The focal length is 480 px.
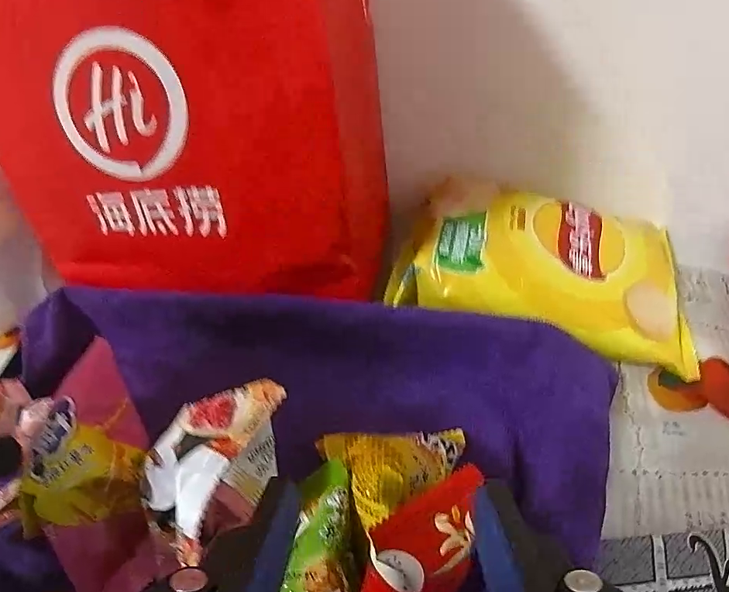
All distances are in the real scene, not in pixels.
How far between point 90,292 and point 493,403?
26.0 centimetres

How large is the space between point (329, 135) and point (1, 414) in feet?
0.61

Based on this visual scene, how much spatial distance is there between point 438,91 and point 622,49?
119mm

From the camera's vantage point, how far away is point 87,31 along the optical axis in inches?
6.52

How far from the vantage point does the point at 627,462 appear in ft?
0.67

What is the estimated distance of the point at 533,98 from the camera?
0.880 feet

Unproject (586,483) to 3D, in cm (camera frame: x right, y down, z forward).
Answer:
(9.3, 7.6, 17.2)

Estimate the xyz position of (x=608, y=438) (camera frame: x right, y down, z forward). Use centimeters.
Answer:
(11.2, 6.2, 19.2)

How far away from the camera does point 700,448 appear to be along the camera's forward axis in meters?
0.21

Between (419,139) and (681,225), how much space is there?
0.667 ft

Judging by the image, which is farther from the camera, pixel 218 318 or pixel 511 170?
pixel 511 170

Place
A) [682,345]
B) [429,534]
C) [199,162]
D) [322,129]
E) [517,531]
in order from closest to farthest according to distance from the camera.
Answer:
[517,531]
[429,534]
[322,129]
[199,162]
[682,345]

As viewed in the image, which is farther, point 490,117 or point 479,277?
point 490,117

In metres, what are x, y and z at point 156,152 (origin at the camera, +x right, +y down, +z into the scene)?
(-0.101, -0.073, 0.212)

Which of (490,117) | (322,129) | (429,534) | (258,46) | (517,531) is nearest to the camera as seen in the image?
(517,531)

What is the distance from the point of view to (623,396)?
9.30 inches

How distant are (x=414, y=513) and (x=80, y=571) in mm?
152

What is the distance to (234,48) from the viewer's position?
16.8cm

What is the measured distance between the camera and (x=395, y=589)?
0.425 ft

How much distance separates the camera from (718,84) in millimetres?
221

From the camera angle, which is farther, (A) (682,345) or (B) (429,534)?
(A) (682,345)

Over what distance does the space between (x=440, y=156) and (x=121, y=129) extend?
0.20 metres

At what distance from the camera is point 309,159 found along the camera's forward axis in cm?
20.0
